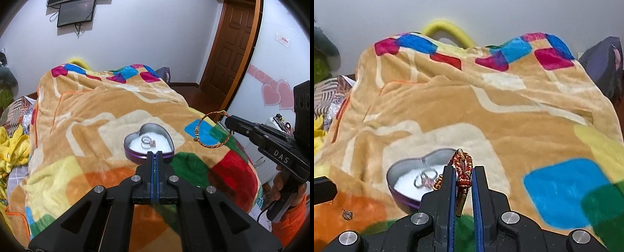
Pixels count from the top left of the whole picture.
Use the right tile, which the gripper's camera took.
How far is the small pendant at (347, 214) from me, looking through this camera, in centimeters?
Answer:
Looks like 24.2 cm.
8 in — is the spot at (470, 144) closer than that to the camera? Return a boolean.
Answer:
false
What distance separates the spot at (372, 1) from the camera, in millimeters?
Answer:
The depth is 1350 mm.
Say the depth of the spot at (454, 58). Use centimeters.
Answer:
I'd estimate 75.4 cm.
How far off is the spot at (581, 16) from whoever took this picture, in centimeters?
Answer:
Close to 128.6 cm.
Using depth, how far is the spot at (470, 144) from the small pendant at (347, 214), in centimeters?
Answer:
Roughly 20.3 cm.
